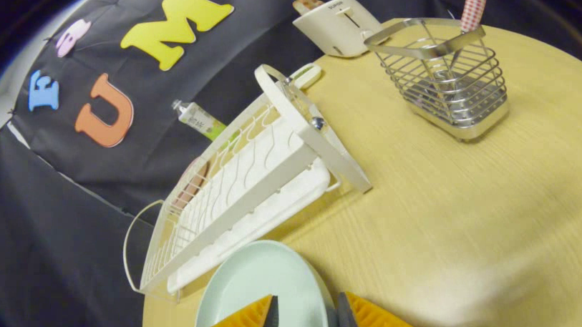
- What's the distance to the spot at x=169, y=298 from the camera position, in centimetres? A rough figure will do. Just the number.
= 31
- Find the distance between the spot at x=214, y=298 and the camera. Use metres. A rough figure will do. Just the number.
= 0.21
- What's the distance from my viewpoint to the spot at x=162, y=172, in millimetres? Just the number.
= 854
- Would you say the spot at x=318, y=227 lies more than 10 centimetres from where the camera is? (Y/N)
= Y
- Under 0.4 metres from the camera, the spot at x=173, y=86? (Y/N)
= N
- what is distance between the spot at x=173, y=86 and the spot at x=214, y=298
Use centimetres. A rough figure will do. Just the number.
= 73
